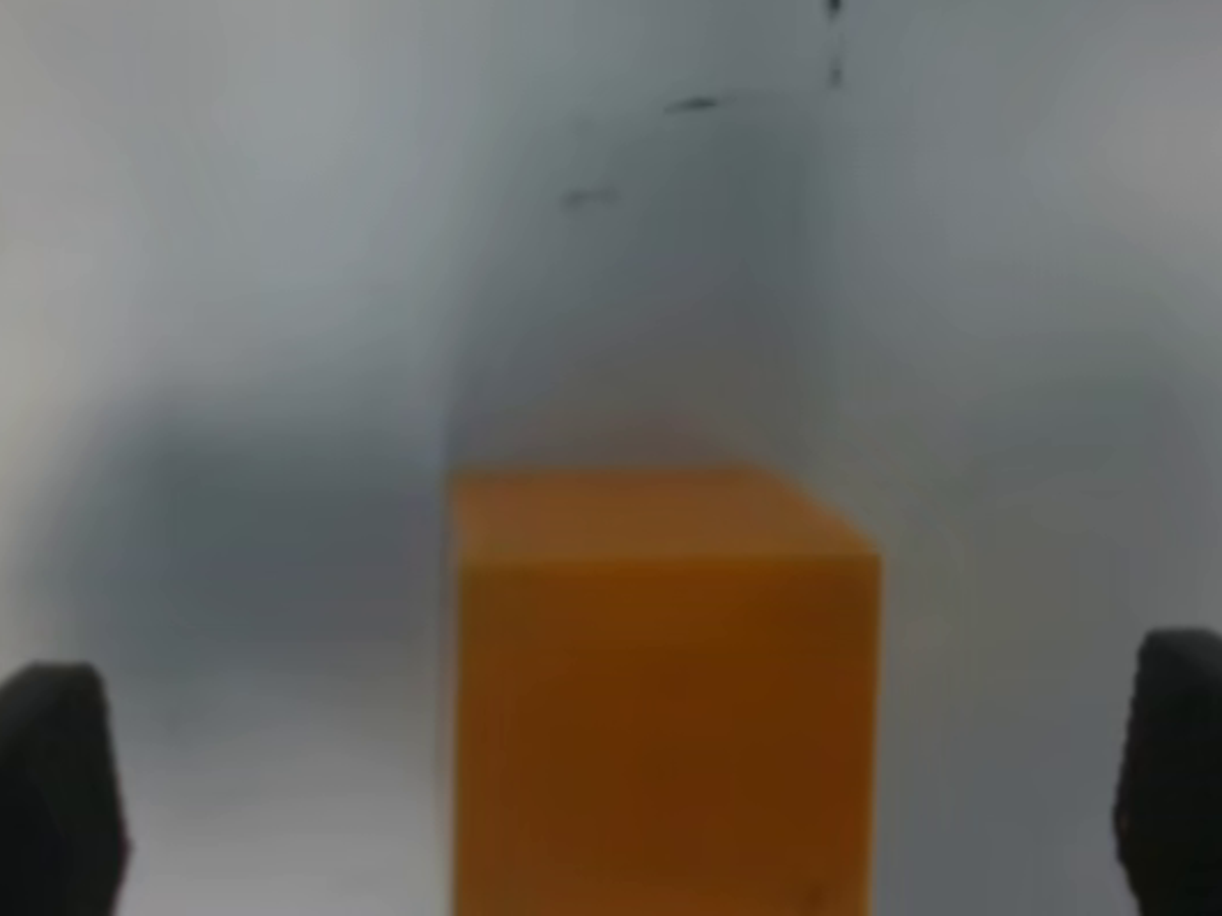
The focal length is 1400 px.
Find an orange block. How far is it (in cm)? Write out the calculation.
Position in the image: (670, 627)
Endpoints: (459, 692), (875, 692)
Apparent size = 875 − 459 = 416 px
True size ≈ 3.8 cm
Depth = focal length × true size ÷ apparent size = 1400 × 3.8 ÷ 416 = 12.8 cm
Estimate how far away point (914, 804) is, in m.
0.174
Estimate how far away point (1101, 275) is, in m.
0.171
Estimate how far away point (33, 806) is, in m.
0.103
